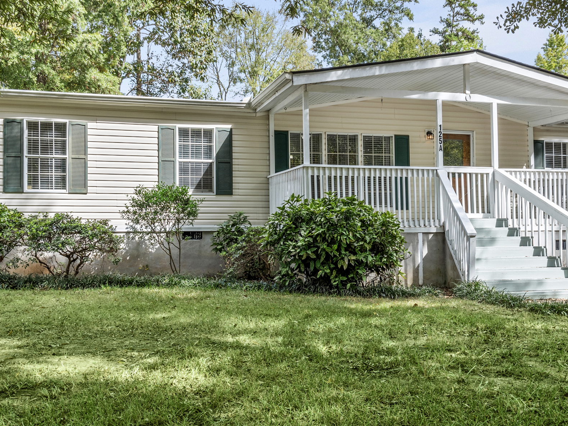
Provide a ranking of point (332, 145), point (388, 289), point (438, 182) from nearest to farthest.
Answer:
point (388, 289), point (438, 182), point (332, 145)

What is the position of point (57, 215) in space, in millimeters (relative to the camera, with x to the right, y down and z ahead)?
(-4004, 29, 10060)

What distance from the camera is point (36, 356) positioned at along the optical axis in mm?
4666

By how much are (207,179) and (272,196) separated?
1.41m

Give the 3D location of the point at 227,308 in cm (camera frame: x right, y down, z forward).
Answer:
(-68, 117, 687)

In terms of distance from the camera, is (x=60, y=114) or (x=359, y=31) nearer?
(x=60, y=114)

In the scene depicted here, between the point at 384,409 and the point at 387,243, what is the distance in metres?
5.21

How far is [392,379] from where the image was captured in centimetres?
391

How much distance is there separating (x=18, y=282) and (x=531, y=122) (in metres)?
11.5

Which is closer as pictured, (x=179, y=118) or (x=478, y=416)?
(x=478, y=416)

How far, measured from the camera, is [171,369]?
4185 millimetres

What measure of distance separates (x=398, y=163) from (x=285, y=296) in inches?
235

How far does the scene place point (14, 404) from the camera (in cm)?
349

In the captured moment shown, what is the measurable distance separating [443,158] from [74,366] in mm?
9439

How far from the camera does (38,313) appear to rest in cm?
669

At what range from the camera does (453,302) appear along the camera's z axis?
24.8 ft

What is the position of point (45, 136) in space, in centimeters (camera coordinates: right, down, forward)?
(-468, -153, 1111)

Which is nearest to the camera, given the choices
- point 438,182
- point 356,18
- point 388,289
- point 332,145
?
point 388,289

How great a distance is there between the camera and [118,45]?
2135 cm

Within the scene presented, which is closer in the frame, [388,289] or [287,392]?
[287,392]

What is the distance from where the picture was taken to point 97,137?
444 inches

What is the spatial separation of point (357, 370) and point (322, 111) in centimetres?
887

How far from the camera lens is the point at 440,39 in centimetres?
2462
